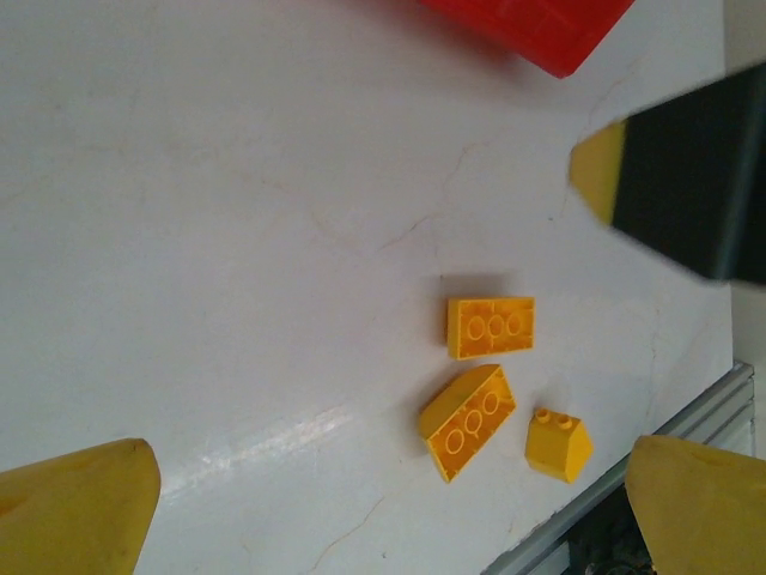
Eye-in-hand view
the studded orange-yellow block at pixel (459,422) side relative to gripper (left/right): right
